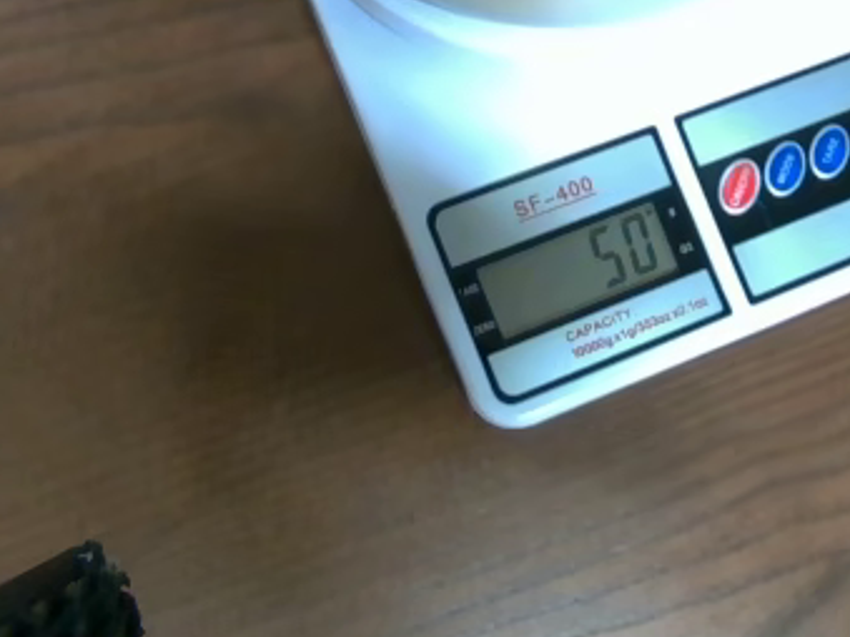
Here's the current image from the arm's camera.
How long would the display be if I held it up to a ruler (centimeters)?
It comes to about 5.1 centimeters.
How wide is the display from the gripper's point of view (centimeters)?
It measures about 2.0 centimeters.
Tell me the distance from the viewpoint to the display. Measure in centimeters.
Roughly 21.7 centimeters from the viewpoint.
